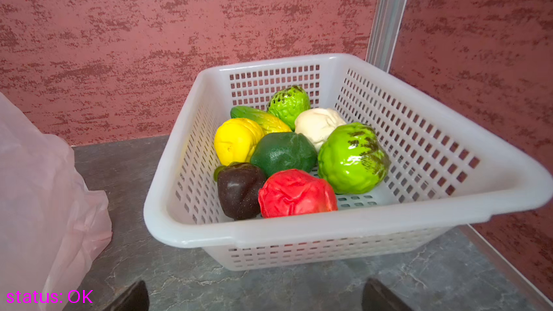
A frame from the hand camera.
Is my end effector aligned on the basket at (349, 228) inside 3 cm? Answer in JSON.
{"estimate": false}
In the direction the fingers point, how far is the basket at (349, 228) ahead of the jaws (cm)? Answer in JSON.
{"estimate_cm": 3.8}
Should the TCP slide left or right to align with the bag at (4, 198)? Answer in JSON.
{"estimate": "left"}
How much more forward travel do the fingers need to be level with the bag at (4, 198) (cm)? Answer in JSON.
{"estimate_cm": 6.6}
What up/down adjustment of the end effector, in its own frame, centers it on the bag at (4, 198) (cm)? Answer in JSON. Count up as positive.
{"up_cm": 0.2}
